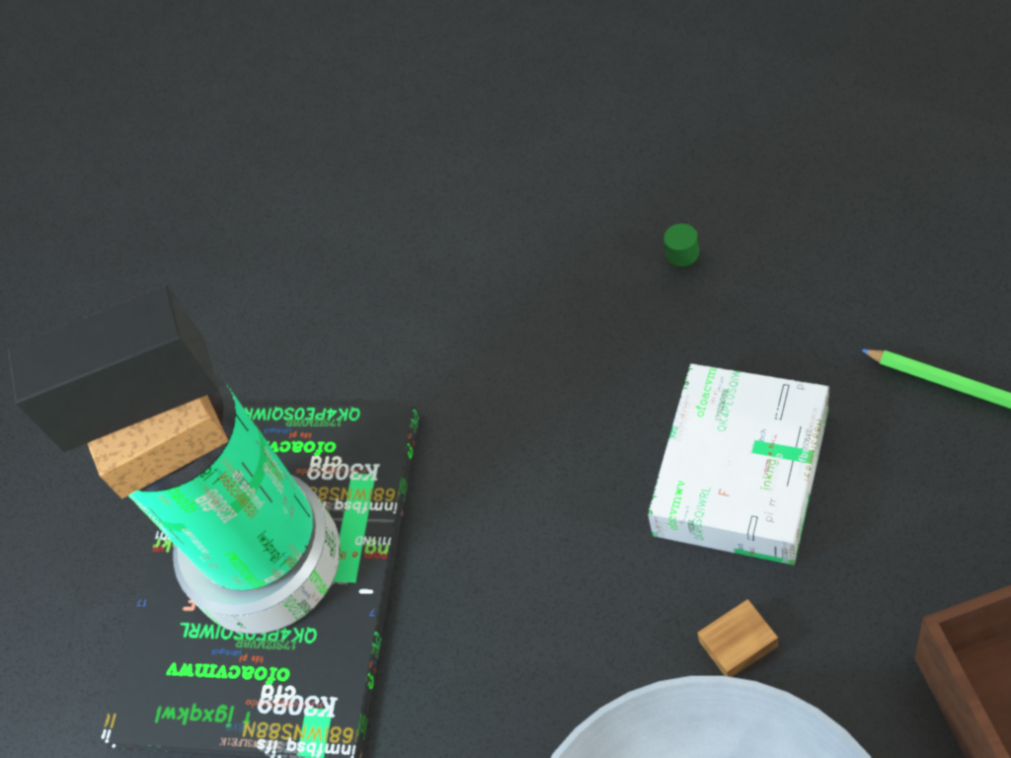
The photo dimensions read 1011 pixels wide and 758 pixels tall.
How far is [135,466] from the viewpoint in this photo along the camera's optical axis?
22.27 inches

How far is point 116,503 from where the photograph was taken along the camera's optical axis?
77.9cm

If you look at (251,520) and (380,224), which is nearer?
(251,520)

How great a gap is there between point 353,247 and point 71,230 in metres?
0.209

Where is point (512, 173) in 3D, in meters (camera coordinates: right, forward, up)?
(0.005, 0.856, 0.134)

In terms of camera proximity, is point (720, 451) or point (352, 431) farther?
point (352, 431)

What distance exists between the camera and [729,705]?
616 mm

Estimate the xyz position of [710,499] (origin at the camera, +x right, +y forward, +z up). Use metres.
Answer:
(0.105, 0.677, -0.062)

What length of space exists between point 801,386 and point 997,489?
11.2cm

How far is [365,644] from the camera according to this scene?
69.1 cm

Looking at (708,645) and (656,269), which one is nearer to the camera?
(708,645)

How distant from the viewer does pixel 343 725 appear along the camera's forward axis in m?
0.670

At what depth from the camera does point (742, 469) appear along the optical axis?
682 mm

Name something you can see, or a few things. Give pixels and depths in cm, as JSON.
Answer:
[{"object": "box", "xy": [740, 463], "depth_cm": 68.4}, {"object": "book", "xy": [300, 662], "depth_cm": 69.3}]

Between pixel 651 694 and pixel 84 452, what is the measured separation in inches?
15.34

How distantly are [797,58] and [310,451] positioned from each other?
40.7 cm

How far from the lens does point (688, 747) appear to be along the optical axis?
2.053 ft

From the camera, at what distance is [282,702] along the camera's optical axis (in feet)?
2.242
